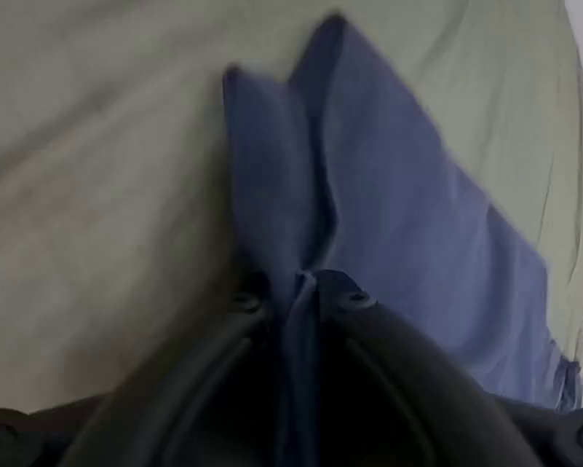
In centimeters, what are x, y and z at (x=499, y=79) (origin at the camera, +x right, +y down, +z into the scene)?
(16.7, -11.3, 28.4)

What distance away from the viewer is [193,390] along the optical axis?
71mm

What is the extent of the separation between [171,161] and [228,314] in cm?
3.8

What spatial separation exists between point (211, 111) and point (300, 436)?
0.08 meters

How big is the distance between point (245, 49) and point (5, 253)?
8.2cm

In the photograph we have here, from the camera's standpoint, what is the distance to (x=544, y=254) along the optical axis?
1.291 ft

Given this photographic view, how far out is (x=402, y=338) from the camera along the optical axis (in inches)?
3.18

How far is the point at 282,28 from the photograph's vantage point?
0.387 ft

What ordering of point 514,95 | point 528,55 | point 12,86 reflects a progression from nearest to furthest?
point 12,86
point 514,95
point 528,55

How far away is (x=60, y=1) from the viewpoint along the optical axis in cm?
7.0

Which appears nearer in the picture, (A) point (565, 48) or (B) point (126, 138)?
(B) point (126, 138)

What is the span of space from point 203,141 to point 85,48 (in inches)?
1.48

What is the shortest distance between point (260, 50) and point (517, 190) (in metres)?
0.28

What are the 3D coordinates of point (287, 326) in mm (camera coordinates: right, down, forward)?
(-1, 22, 95)

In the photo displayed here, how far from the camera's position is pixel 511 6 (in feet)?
1.12

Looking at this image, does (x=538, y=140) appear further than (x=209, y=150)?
Yes

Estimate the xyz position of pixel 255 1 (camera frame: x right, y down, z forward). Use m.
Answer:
(-0.011, -0.068, 0.109)

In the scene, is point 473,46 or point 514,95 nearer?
point 473,46

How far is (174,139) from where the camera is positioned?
3.74 inches

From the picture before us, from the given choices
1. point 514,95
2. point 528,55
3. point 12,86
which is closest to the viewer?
point 12,86

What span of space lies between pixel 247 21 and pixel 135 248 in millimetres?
71

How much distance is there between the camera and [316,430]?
9.7cm

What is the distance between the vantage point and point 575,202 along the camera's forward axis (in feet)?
1.95
